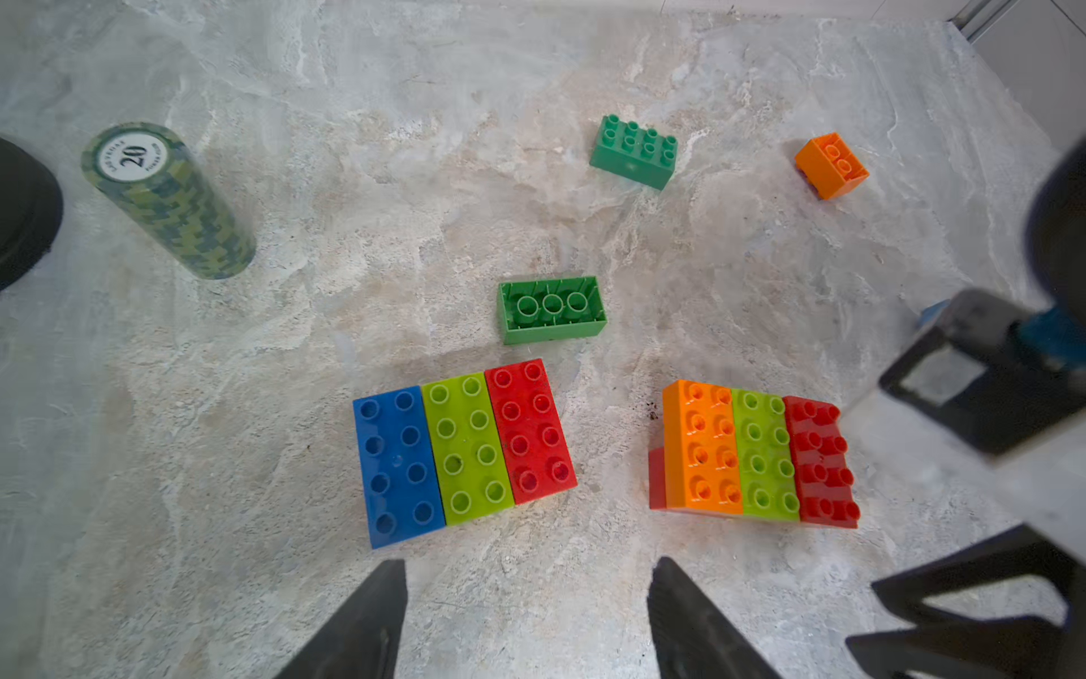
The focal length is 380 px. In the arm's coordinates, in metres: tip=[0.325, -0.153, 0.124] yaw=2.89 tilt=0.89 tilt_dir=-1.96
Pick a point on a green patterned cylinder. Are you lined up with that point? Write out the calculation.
Green patterned cylinder: at (167, 200)
Going straight down, the gripper lands at: (492, 550)
Gap right in the picture ≈ -0.158 m
Gap up in the picture ≈ 0.138 m
Picture right, in the arm's axes = (cos(yaw), sin(yaw)) = (cos(2.89), sin(2.89)) = (-0.969, 0.249)
Picture up, in the arm's axes = (-sin(yaw), cos(yaw)) = (-0.249, -0.969)
Move = gap right × picture right + gap up × picture up = -0.158 × (-0.969, 0.249) + 0.138 × (-0.249, -0.969) = (0.119, -0.173) m
New position = tip + move = (0.325, -0.153) + (0.119, -0.173) = (0.444, -0.326) m
Distance to move = √(0.119² + (-0.173)²) = 0.210 m
Lined up (within 0.02 m)? 0.210 ≥ 0.02, so no
